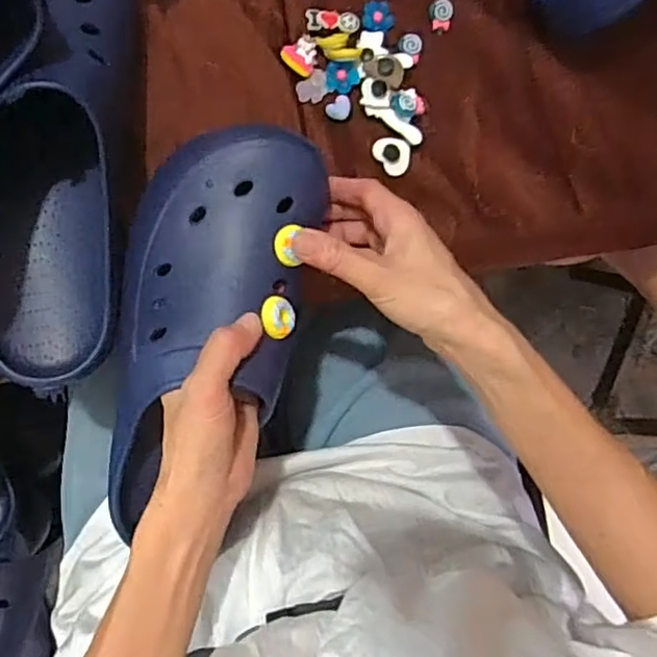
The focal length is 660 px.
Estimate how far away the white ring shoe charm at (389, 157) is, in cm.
47.6
